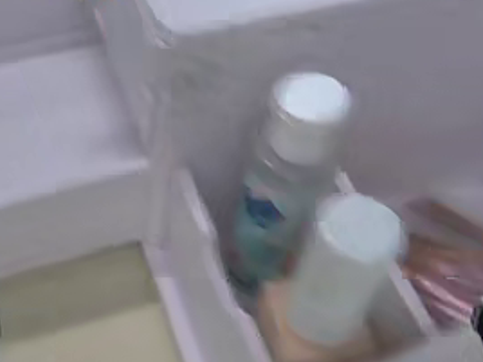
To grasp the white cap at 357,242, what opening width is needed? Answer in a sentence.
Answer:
The estimated width of the white cap at 357,242 is 2.4 cm.
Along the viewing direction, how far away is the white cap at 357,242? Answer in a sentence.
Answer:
Looking through the camera, the white cap at 357,242 is about 18.6 cm away.
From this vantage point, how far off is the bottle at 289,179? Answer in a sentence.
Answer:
By my estimate, the bottle at 289,179 is 23.0 cm from the camera.
